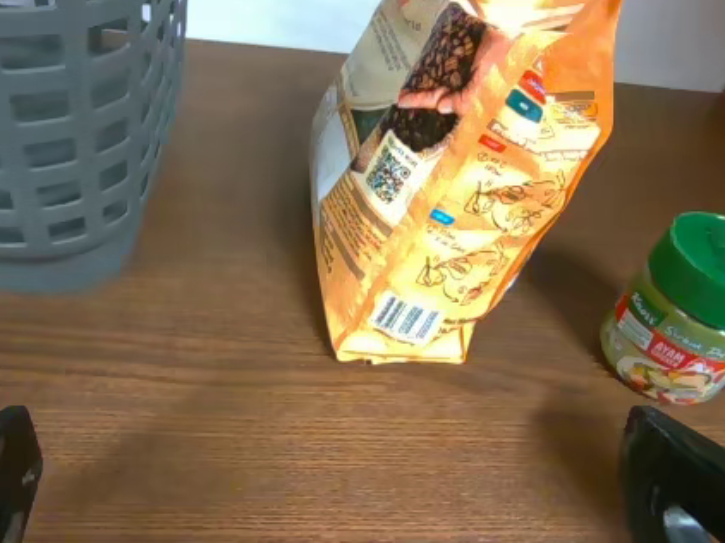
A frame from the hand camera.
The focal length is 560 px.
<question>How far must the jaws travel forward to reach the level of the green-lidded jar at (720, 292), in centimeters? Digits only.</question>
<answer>14</answer>
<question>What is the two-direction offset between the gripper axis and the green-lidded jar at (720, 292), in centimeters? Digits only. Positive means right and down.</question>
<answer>17, 6</answer>
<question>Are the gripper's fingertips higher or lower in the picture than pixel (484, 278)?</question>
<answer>lower</answer>
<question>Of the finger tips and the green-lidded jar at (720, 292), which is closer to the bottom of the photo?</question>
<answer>the finger tips</answer>
